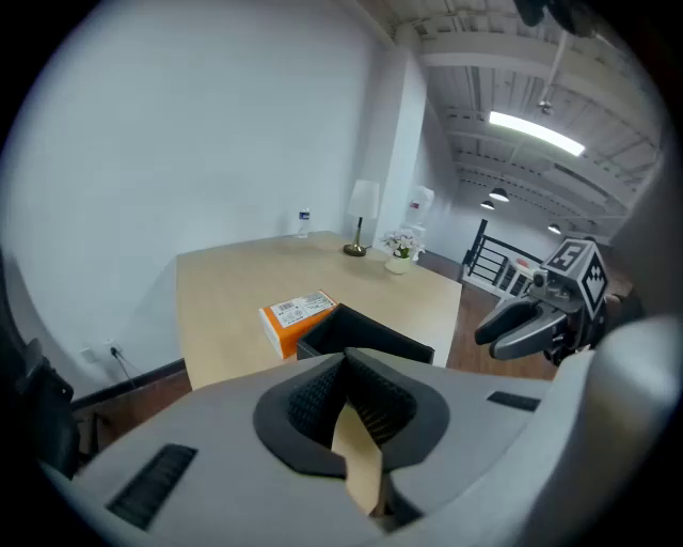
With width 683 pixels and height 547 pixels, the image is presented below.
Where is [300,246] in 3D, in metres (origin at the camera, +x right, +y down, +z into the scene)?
(-0.225, -0.140, 0.830)

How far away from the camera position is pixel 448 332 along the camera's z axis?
41.0 centimetres

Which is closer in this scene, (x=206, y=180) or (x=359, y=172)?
(x=206, y=180)

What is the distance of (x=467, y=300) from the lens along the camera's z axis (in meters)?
2.29

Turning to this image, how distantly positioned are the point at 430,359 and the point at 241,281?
0.54 meters

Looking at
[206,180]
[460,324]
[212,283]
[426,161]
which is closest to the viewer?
[212,283]

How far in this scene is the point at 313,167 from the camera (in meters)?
0.90

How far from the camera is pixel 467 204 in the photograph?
399.5cm

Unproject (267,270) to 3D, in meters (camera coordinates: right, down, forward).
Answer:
(-0.276, -0.006, 0.555)

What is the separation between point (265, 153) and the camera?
658 millimetres

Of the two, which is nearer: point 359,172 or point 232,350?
point 232,350

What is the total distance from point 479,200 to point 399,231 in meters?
5.35

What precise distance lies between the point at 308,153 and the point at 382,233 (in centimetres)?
91.2

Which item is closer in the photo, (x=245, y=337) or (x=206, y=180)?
(x=245, y=337)

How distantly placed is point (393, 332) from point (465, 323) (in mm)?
2204

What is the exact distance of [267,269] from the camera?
563 mm

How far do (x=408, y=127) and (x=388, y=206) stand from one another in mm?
746

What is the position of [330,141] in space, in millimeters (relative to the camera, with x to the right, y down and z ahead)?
(-84, -865, 889)

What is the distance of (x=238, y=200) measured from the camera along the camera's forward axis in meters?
0.67

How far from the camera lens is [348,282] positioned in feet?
1.91

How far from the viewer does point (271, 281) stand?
503mm

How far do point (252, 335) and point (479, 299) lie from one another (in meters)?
3.41

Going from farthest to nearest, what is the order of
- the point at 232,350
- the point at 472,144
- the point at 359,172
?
the point at 472,144 → the point at 359,172 → the point at 232,350
